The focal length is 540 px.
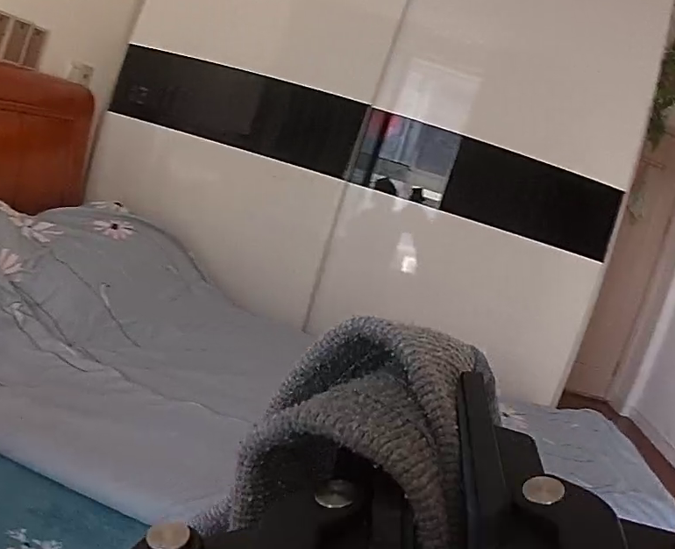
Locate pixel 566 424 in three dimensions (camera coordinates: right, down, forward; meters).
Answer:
(0.664, 0.455, 1.435)

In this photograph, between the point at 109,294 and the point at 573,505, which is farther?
the point at 109,294

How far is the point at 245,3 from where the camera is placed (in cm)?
185.7

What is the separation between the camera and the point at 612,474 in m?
1.11

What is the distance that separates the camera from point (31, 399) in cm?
86.0

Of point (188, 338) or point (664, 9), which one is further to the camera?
point (664, 9)

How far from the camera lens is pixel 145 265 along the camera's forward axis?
5.004 ft

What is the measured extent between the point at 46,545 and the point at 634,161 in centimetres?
215.0

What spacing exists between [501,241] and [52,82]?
5.580 ft

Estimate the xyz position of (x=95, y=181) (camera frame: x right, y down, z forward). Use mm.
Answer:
(-1008, -359, 2021)

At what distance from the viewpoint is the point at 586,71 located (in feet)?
5.79

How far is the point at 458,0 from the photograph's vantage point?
1.77 metres

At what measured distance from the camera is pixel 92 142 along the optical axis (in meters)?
2.00

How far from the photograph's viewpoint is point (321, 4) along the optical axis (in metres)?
1.83

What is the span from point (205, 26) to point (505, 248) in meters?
1.45

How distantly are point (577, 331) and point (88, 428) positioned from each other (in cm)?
177.3

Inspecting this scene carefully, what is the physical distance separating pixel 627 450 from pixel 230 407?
105.0cm

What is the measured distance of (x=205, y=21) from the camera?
1.89 metres

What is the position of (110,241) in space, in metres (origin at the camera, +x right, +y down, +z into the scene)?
(-0.666, -0.086, 1.460)

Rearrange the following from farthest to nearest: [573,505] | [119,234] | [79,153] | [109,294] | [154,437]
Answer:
[79,153] → [119,234] → [109,294] → [154,437] → [573,505]

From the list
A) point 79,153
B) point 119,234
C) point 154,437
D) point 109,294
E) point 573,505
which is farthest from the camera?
point 79,153

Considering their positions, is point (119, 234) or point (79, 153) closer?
point (119, 234)

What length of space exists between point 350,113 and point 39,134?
111.1 cm
